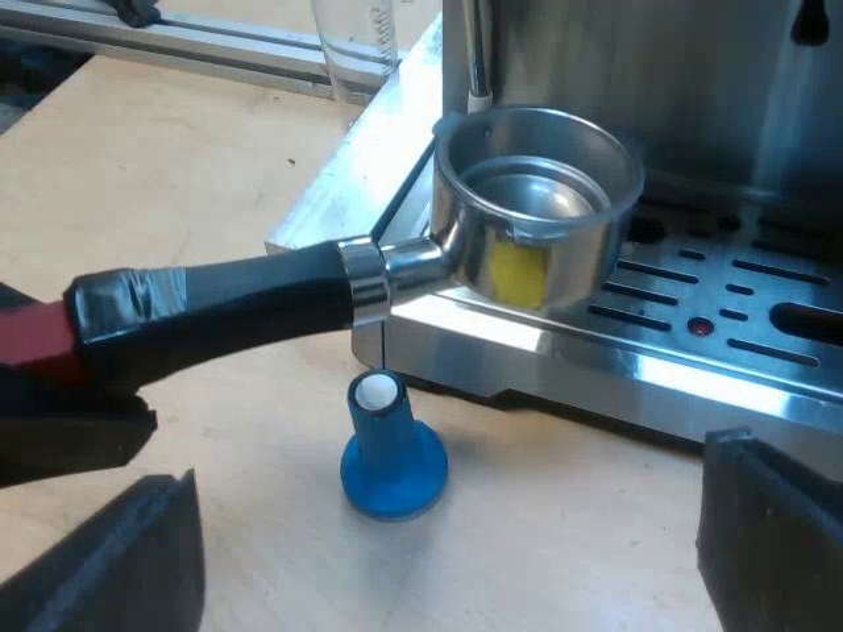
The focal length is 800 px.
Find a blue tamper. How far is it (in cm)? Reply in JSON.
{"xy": [391, 454], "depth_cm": 34.6}
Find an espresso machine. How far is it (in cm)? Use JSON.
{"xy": [738, 92], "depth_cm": 37.0}
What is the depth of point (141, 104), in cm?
59.5
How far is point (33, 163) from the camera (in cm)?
55.9
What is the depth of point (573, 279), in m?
0.226
